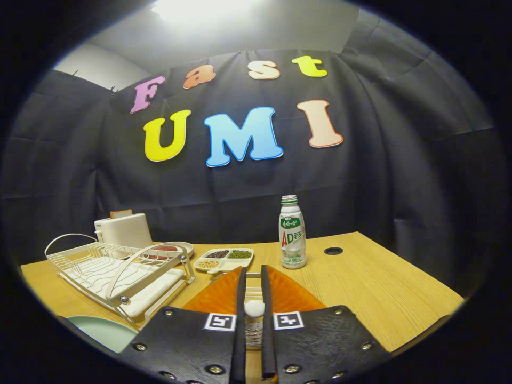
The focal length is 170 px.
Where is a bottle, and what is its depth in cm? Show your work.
Position in the image: (292, 232)
Opposite edges: (278, 233), (305, 230)
Span in pixels = sqrt((305 - 278)^2 + (233 - 230)^2) = 27 px
Physical span ≈ 6.0 cm
Distance = focal length * physical span / span in pixels = 170 * 6.0 / 27 = 37.8 cm
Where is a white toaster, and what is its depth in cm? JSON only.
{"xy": [124, 229], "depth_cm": 46.5}
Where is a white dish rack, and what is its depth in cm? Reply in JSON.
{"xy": [117, 272], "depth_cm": 31.2}
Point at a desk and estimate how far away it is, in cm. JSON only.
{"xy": [379, 288], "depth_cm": 21.2}
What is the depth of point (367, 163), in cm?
65.4
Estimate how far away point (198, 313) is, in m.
0.06
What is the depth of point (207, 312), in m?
0.07
